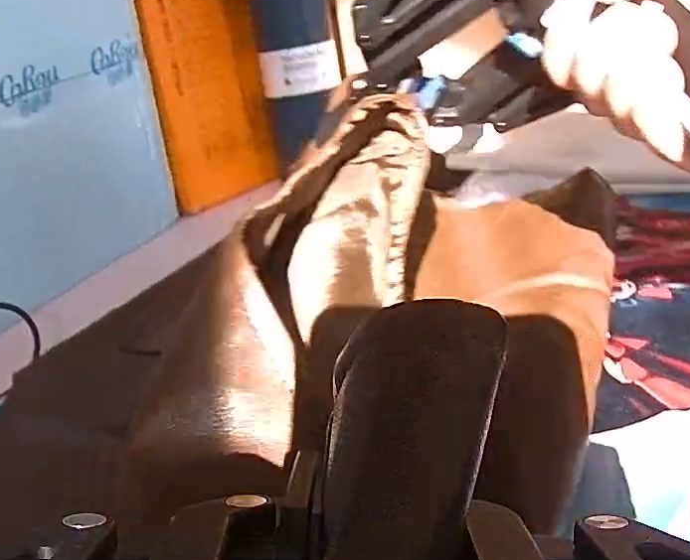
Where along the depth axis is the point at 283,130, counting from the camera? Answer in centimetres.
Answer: 60.9
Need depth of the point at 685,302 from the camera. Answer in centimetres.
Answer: 30.9
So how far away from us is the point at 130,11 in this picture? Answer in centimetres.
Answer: 51.8
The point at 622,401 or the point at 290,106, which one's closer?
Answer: point at 622,401
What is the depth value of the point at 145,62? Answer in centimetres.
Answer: 53.8
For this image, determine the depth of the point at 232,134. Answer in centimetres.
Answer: 61.4
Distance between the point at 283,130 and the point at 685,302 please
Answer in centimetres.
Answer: 38.6
